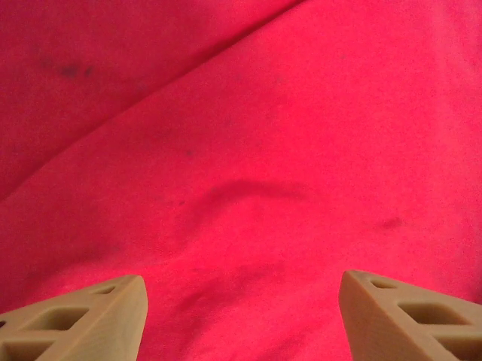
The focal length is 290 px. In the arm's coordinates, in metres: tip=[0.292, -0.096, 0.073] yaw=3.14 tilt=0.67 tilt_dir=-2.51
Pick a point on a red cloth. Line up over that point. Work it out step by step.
Red cloth: pixel (235, 153)
Where the gripper would land: (179, 243)
Error right in the picture: about 0.030 m
Error up in the picture: about 0.042 m
Picture right, in the arm's axes = (cos(yaw), sin(yaw)) = (cos(3.14), sin(3.14)) = (-1.000, 0.002)
Picture up, in the arm's axes = (-sin(yaw), cos(yaw)) = (-0.002, -1.000)
Move = error right * picture right + error up * picture up = 0.030 * (-1.000, 0.002) + 0.042 * (-0.002, -1.000) = (-0.030, -0.042) m
New position = tip + move = (0.292, -0.096) + (-0.030, -0.042) = (0.262, -0.138) m
Distance to move = sqrt((-0.030)^2 + (-0.042)^2) = 0.052 m
Lined up before the move (within 0.02 m)? 0.052 >= 0.02, so no
